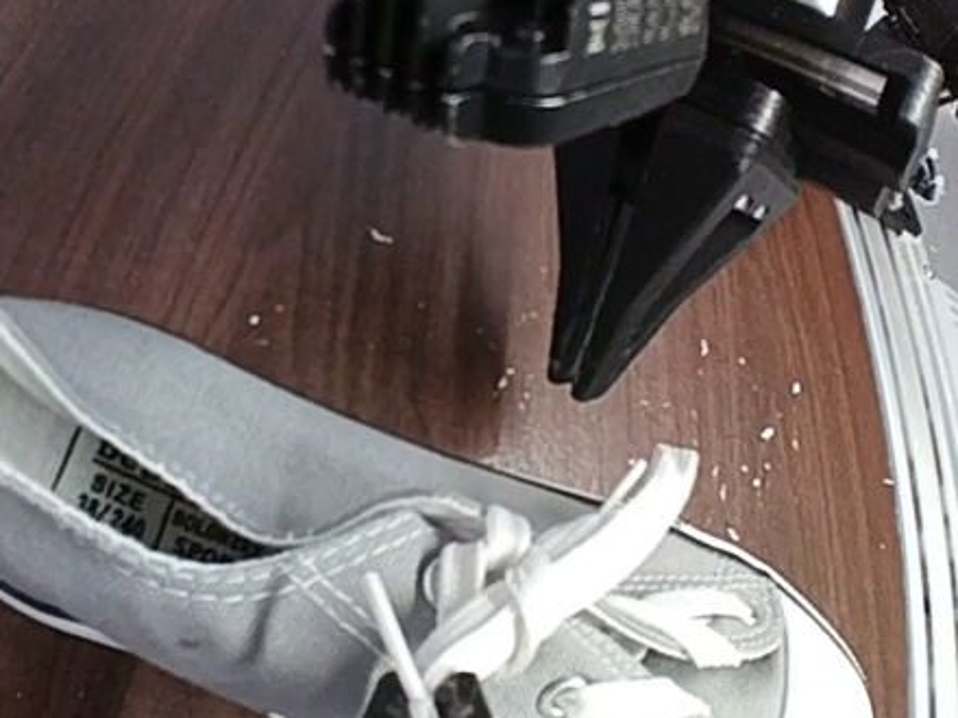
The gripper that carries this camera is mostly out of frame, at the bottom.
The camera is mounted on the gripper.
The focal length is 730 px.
What is the lateral distance, with direction, from the gripper tips to the shoe at 162,505 in inches? Tell me briefly. Answer: Should be 1.9 inches to the left.
Along the approach direction, how far is the shoe at 162,505 past the fingertips in inches? Tell me briefly. Answer: 1.4 inches ahead.
